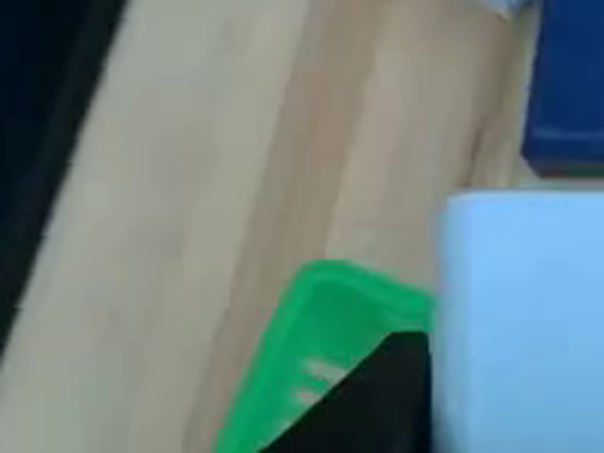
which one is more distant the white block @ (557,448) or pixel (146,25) Pixel (146,25).
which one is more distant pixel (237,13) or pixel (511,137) Pixel (237,13).
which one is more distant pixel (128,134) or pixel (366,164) Pixel (128,134).
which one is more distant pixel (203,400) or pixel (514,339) Pixel (203,400).
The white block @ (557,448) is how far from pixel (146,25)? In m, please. 0.271 m.
